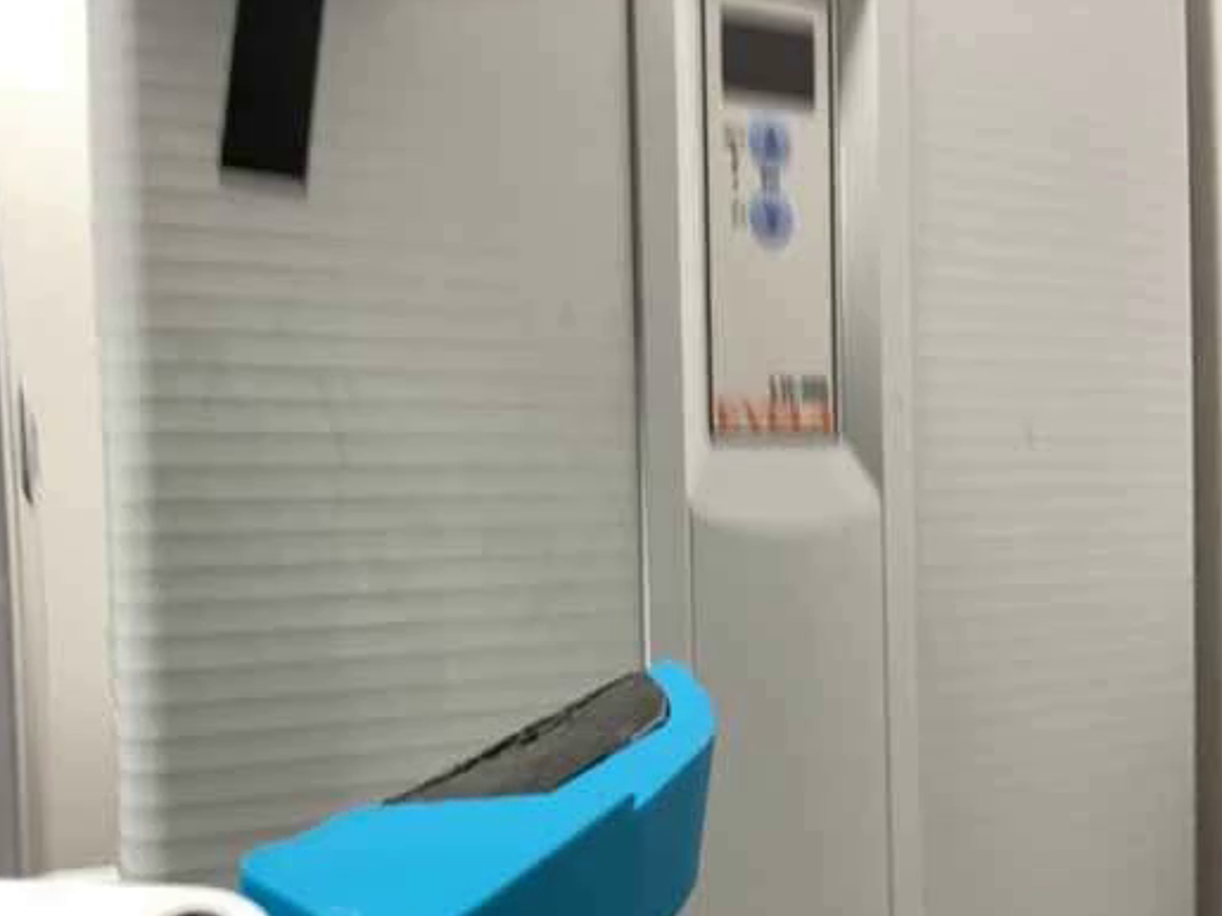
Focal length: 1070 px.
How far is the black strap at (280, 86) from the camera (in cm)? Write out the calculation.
Physical span: about 1.8 cm
Opposite edges: (229, 81), (314, 90)
Apparent span = sqrt((314 - 229)^2 + (90 - 81)^2) = 85 px
Distance = focal length * physical span / apparent span = 1070 * 1.8 / 85 = 22.7 cm
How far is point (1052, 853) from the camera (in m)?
0.315
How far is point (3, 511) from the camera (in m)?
0.287
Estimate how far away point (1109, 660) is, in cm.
32.2
